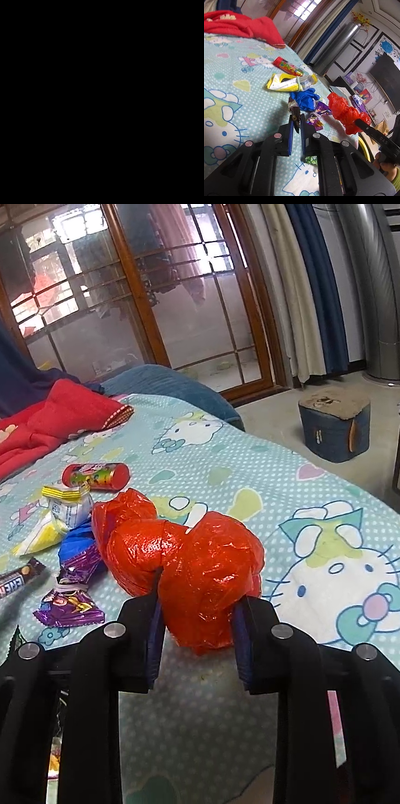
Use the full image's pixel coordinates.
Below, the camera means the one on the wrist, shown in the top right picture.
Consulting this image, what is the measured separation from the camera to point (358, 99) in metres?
1.03

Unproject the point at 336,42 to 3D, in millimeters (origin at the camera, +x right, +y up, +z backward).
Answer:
(876, 1354, -1879)

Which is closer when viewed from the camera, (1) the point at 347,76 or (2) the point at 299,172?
(2) the point at 299,172

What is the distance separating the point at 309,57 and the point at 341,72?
0.96 metres

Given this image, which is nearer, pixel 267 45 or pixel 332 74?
pixel 267 45

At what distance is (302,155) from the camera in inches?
4.87

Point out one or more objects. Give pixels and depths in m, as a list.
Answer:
- chocolate bar wrapper [293,109]: 0.117 m

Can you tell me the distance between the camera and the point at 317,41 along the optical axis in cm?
175.9

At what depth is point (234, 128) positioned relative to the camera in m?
0.09

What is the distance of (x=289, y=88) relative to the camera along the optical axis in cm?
18.8

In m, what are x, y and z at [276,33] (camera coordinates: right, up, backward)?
(-0.109, 0.289, -0.329)

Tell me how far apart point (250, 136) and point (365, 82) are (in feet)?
7.90

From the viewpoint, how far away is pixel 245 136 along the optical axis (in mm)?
94

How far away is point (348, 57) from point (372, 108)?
4.665 ft

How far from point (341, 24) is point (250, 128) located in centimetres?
271.5

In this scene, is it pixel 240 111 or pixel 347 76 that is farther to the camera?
pixel 347 76

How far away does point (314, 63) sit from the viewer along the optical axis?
8.018ft

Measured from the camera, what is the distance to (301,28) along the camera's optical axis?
1.60 m
